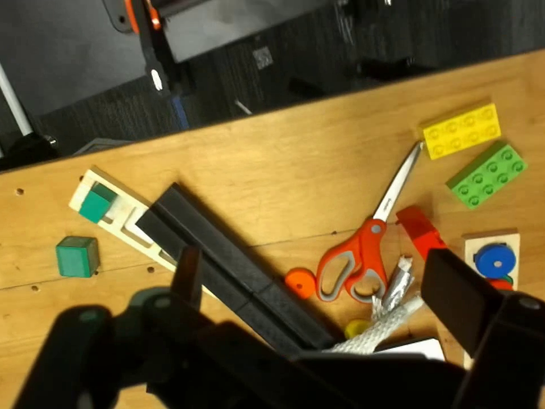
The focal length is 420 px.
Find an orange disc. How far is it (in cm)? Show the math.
Pixel: (301, 283)
Edge pixels: (285, 283), (315, 283)
Size in the image = 315 - 285 = 30 px
True size ≈ 3.6 cm
Distance from the camera = focal length · true size / size in the image = 420 · 3.6 / 30 = 50.4 cm
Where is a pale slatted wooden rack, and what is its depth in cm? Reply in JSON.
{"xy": [121, 228], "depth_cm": 49.5}
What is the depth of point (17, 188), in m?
0.50
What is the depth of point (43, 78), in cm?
48.5
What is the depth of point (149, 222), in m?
0.47
